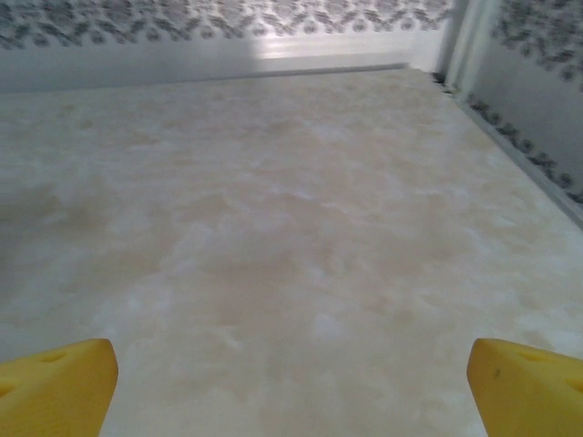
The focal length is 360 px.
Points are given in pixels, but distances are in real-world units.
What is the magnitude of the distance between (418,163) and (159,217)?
207 millimetres

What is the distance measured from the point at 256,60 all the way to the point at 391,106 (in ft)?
0.574

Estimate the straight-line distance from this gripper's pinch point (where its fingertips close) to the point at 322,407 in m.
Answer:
0.083

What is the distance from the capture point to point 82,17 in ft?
1.230

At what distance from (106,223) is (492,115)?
0.430 m

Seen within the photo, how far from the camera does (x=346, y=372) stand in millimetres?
172

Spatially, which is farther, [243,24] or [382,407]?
[243,24]

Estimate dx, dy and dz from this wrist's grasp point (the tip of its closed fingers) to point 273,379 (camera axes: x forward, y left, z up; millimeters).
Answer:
(76, 9, -39)

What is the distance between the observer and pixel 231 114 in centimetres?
35.3

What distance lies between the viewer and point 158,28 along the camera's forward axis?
392 millimetres

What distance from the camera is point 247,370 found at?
0.173 meters

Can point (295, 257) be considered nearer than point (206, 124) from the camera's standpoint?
Yes

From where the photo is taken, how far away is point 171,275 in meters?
0.213

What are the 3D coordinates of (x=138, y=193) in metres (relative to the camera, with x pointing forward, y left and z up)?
(0.266, 0.114, 0.022)

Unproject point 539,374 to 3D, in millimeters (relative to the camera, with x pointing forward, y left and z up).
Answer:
(70, -49, -30)

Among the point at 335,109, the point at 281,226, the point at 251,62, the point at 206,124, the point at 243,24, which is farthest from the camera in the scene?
the point at 251,62

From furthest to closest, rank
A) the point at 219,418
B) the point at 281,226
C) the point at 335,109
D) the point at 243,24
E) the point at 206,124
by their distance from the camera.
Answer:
1. the point at 243,24
2. the point at 335,109
3. the point at 206,124
4. the point at 281,226
5. the point at 219,418

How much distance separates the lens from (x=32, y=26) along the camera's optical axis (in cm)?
37.4

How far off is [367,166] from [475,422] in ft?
0.631

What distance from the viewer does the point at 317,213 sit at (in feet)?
0.826

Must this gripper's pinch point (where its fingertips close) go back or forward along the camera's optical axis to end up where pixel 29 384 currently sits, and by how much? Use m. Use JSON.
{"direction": "back", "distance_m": 0.027}

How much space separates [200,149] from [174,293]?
0.485 feet

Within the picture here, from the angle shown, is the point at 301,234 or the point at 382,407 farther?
the point at 301,234

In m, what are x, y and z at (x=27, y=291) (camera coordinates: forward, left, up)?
(0.204, 0.152, -0.040)

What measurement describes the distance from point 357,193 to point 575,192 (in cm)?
22.1

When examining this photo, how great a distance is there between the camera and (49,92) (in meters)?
0.390

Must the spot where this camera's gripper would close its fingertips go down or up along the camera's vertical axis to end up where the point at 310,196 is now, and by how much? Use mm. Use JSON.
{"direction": "up", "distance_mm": 55}
